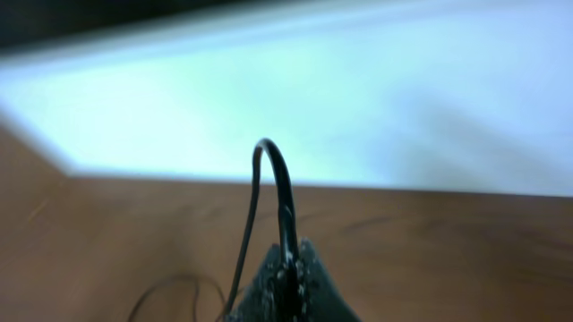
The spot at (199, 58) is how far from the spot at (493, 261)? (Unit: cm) Around 58cm, point to point.
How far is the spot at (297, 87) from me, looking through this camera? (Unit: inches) Looks like 18in.
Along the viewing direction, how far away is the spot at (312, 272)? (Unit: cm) I'd say 7cm.
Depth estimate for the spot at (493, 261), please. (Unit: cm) Roughly 46cm from the viewpoint.
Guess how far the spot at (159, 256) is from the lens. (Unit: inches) Close to 25in.
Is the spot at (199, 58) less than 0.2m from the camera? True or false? False.
